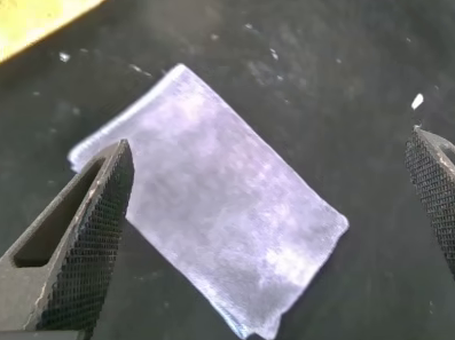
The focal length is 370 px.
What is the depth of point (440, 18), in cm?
40.9
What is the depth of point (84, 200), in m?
0.093
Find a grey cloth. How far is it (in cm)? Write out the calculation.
Pixel: (235, 219)
Edges: (127, 110), (304, 289)
Apparent size = sqrt((304 - 127)^2 + (289 - 110)^2) = 252 px
Physical size: about 18.0 cm
Distance from the camera = focal length * physical size / apparent size = 370 * 18.0 / 252 = 26.4 cm
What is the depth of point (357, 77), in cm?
34.9
